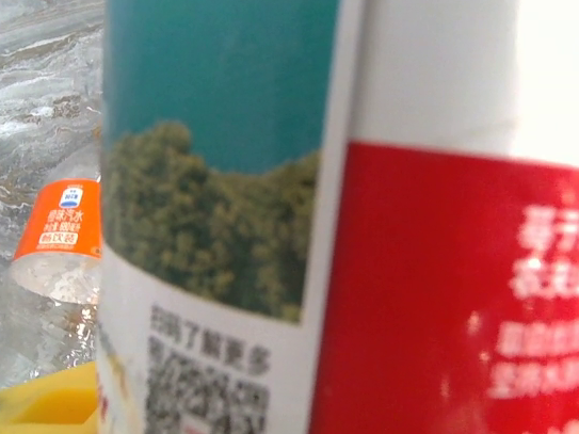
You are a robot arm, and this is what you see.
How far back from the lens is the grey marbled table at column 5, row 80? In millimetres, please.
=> It's 360 mm away.
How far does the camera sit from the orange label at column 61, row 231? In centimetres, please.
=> It's 22.3 cm away.
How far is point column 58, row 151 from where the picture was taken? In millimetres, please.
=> I'd say 332 mm.
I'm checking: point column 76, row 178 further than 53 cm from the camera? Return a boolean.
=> False
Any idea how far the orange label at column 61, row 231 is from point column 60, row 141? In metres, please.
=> Straight line: 0.150 m.
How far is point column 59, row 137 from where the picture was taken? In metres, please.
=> 0.340 m or so.
